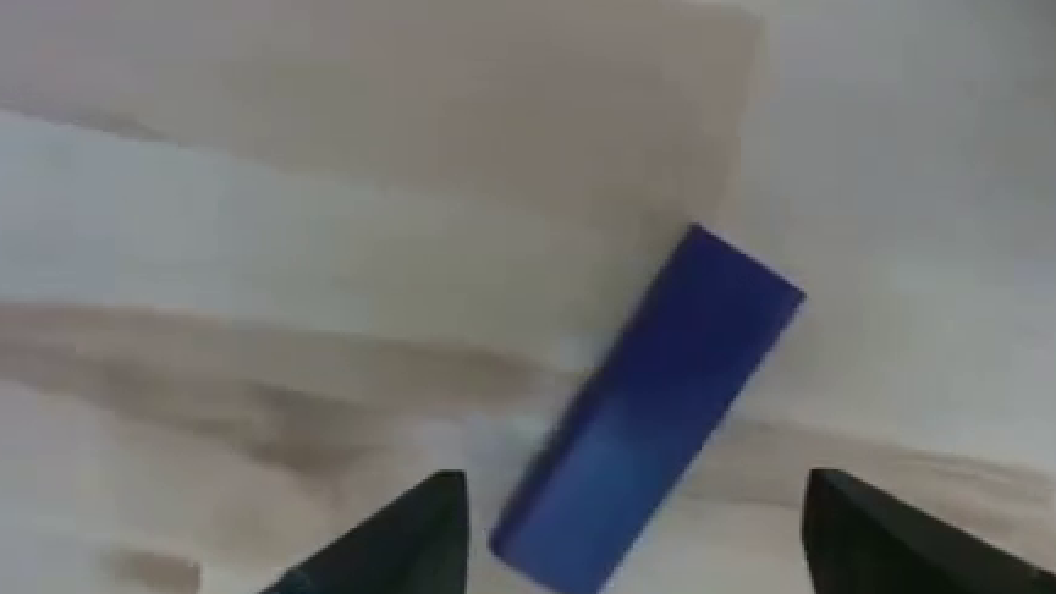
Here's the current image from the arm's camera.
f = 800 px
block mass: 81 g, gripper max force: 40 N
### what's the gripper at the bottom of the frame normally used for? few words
grasping and holding objects

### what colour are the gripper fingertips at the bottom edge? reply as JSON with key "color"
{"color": "black"}

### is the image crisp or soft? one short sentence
The image is soft and somewhat blurry, with little fine detail.

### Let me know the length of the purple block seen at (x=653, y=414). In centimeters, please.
7.7

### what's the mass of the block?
The block's mass is 81 g.

